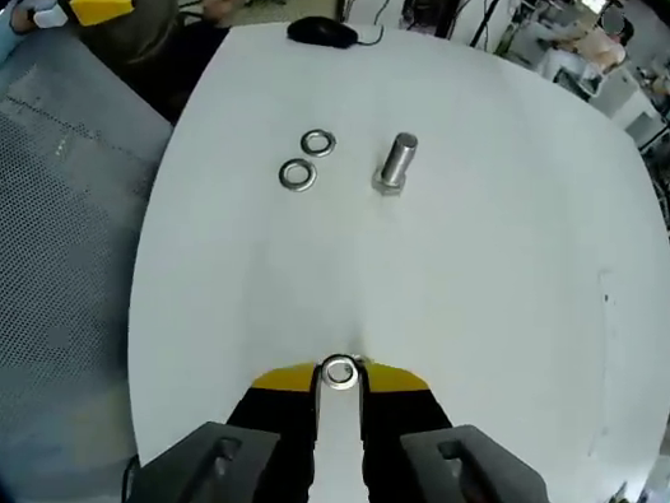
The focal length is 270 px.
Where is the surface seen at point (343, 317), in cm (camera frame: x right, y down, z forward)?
(0.7, 5.4, 21.5)

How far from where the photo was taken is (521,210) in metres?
0.257

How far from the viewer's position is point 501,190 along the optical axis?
262 millimetres

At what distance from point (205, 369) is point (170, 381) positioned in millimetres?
41

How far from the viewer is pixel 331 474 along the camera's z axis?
17.3 centimetres

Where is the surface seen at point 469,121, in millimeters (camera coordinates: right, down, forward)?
(176, -168, 290)

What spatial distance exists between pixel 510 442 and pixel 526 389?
0.203ft

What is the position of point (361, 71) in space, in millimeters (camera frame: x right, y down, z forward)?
(36, -241, 303)

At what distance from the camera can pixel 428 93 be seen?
0.982 ft

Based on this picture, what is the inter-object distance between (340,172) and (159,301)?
0.696ft

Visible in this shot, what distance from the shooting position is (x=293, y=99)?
0.280 m

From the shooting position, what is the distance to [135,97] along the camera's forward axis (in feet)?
0.662

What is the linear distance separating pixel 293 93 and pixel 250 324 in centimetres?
26.2

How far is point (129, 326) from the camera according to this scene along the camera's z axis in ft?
0.646

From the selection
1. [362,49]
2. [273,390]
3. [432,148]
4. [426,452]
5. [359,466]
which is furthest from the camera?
[362,49]

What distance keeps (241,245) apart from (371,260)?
0.114 meters

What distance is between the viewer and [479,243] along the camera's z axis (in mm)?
241

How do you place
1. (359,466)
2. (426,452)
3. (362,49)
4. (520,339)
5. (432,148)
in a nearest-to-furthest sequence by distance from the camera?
(426,452)
(359,466)
(520,339)
(432,148)
(362,49)

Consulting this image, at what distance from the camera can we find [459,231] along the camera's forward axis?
9.57 inches

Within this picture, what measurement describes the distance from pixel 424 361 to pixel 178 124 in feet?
1.220

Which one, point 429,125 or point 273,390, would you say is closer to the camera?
point 273,390

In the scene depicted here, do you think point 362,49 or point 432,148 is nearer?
point 432,148

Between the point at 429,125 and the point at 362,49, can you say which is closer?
the point at 429,125
